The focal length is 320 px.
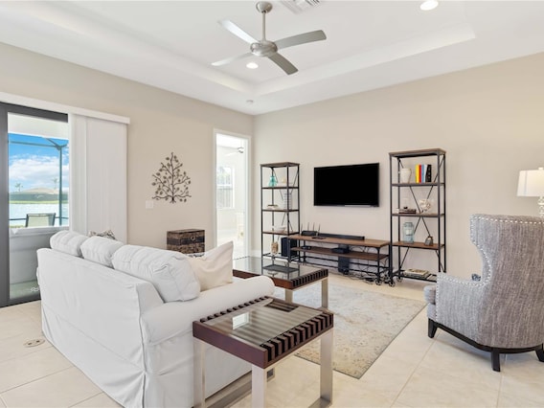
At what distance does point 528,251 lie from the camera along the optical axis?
6.76ft

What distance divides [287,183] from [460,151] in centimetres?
273

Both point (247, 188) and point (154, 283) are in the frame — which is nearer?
point (154, 283)

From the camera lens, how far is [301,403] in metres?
1.92

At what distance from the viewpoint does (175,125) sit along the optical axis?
5319 millimetres

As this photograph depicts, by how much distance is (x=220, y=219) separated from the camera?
985cm

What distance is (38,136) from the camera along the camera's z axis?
13.2 feet

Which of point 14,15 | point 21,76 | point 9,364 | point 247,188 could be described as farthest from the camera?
point 247,188

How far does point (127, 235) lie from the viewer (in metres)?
4.70

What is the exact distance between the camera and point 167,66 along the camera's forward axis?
4.26m

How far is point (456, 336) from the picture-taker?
2.48 m

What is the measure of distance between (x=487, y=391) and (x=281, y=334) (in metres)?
1.47

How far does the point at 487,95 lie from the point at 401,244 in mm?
2234

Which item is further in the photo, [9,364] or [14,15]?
[14,15]

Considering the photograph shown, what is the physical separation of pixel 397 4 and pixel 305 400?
3.58 meters

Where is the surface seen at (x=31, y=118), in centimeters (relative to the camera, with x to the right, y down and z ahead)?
(-289, -103, 395)

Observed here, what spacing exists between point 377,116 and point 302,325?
414 centimetres

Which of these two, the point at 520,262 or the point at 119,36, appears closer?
the point at 520,262

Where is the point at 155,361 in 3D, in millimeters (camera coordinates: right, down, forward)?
(-606, 823, 1692)

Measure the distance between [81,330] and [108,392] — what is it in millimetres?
492

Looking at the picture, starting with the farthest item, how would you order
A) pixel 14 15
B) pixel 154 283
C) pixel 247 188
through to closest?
pixel 247 188 > pixel 14 15 > pixel 154 283

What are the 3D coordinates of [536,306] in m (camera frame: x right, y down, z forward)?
(1.85, 0.71, 2.17)

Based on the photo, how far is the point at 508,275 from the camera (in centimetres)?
214
